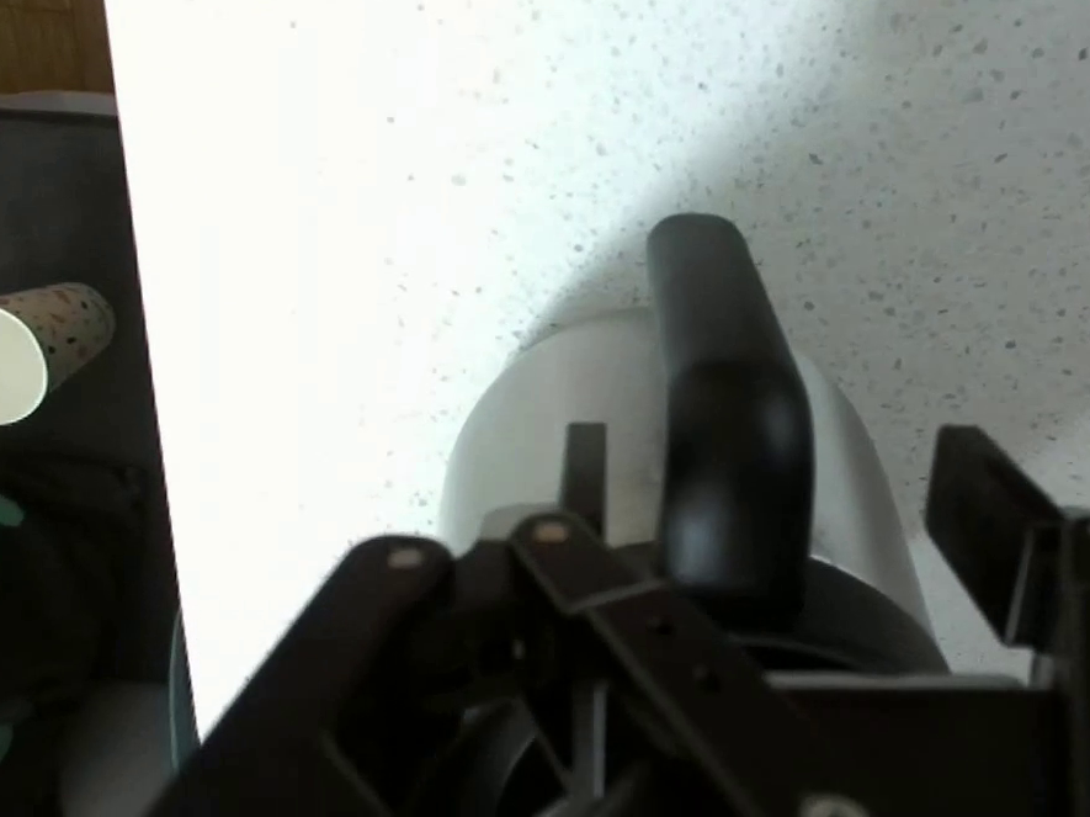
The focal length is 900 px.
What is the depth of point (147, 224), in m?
0.308
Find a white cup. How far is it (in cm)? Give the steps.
Position in the image: (5, 344)
Opposite edges: (8, 294), (28, 415)
Apparent size = √((28 - 8)² + (415 - 294)²) = 123 px
Physical size ≈ 8.4 cm
Distance from the camera = focal length · physical size / apparent size = 900 · 8.4 / 123 = 61.5 cm
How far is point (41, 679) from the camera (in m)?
0.726
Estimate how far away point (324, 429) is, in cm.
33.7
